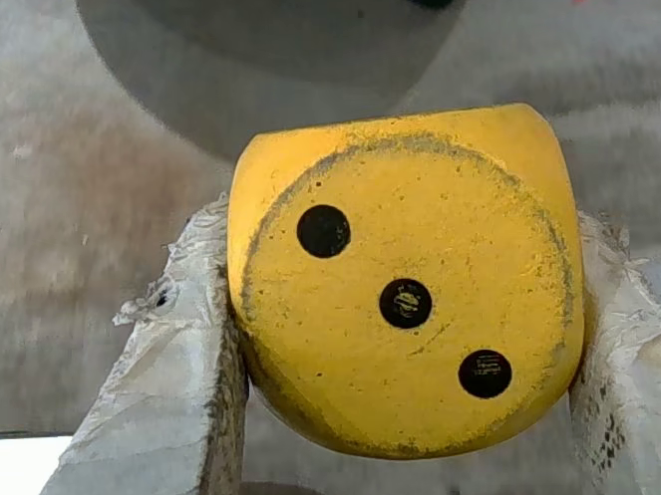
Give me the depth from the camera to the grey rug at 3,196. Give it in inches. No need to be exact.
Approx. 32 in.
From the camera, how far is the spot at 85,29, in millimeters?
Approx. 905 mm.
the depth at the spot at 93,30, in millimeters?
Approx. 903 mm.
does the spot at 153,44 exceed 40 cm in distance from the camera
Yes.
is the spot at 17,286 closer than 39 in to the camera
Yes.
